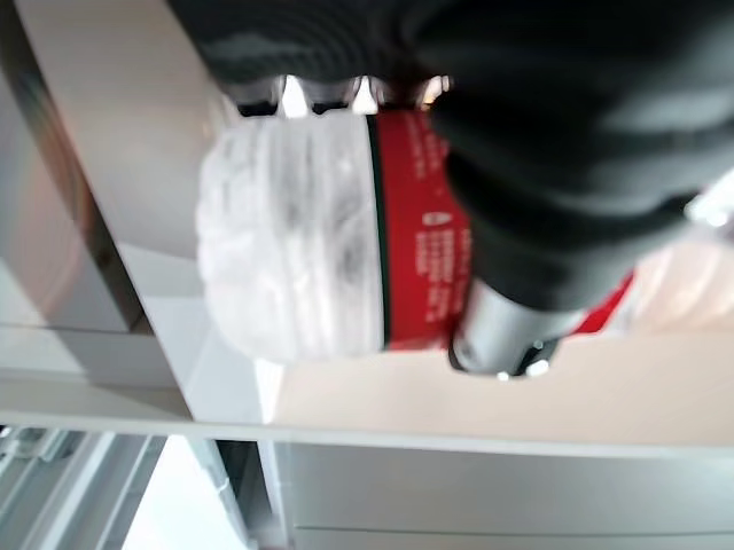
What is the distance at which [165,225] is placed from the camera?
0.120 metres

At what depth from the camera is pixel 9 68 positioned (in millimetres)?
110

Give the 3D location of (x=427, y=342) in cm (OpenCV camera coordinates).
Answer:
(1.4, 1.3, 9.8)

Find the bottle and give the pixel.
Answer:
(298, 242)

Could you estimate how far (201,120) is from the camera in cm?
9.9

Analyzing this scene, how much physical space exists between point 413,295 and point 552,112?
4.9 centimetres

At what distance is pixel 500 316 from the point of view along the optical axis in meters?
0.077

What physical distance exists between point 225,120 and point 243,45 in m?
0.037

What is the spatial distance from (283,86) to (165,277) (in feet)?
0.273

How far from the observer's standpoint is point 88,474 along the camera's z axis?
0.263m

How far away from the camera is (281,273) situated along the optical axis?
0.085 meters

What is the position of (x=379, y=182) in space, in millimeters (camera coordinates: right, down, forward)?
(1, -25, 80)

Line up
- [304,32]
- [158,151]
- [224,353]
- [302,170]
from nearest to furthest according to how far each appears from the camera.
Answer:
[304,32], [302,170], [158,151], [224,353]

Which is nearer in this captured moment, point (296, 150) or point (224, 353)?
point (296, 150)

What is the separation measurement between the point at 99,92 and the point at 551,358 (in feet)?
0.440

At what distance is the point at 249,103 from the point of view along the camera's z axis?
0.095 metres

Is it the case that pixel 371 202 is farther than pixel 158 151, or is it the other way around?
pixel 158 151

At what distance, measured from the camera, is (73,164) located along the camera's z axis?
0.434ft
